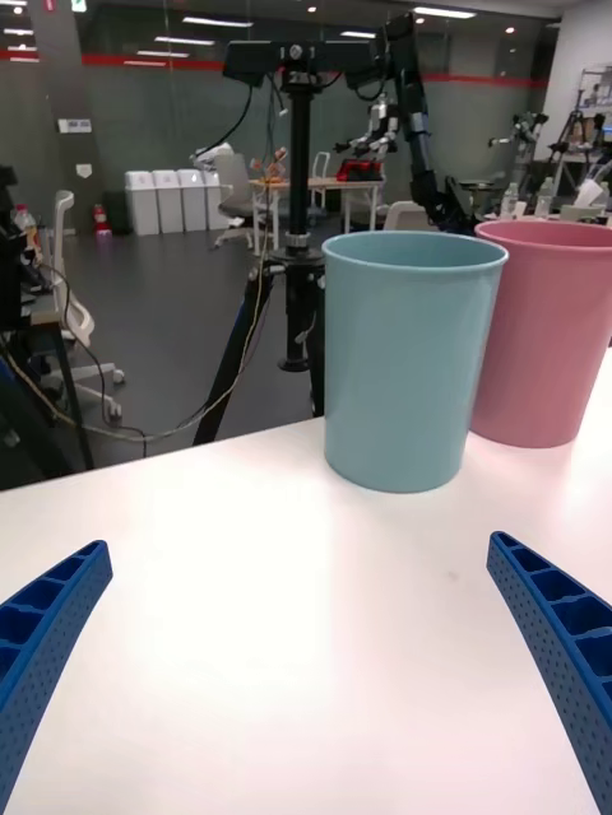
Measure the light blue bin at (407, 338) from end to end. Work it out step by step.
Actual span: about 26.5 cm
Endpoints: (416, 232), (416, 490)
Apparent span = 490 - 232 = 258 px
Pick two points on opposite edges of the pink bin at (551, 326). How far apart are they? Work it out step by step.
Actual span: about 26.6 cm
Endpoints: (540, 447), (546, 222)
Apparent span = sqrt((546 - 540)^2 + (447 - 222)^2) = 225 px
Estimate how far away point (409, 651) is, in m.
0.338
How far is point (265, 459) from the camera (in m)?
0.548
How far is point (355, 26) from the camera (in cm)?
631.2
